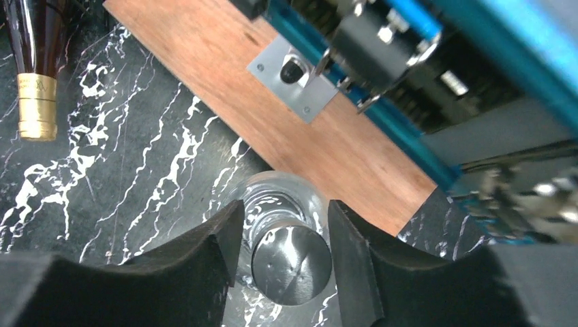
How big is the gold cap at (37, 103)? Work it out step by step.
Actual span ≈ 6.5 cm
Edges: (37, 74), (38, 140)
Span in the image = √((38 - 37)² + (140 - 74)²) = 66 px
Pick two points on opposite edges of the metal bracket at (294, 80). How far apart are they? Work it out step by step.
Actual span ≈ 10.0 cm
Edges: (262, 51), (324, 107)
Span in the image = √((324 - 262)² + (107 - 51)²) = 84 px
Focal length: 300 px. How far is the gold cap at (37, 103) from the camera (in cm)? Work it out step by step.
Distance = focal length × actual span / span in the image = 300 × 6.5 / 66 = 29.5 cm
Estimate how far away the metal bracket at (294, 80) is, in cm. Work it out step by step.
Distance = focal length × actual span / span in the image = 300 × 10.0 / 84 = 35.7 cm
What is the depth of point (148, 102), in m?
0.350
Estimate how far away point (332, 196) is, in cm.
35.2
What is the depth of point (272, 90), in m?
0.352
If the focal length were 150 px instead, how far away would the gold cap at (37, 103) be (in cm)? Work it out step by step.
Distance = focal length × actual span / span in the image = 150 × 6.5 / 66 = 14.8 cm
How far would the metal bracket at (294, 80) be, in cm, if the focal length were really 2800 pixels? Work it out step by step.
Distance = focal length × actual span / span in the image = 2800 × 10.0 / 84 = 333.3 cm
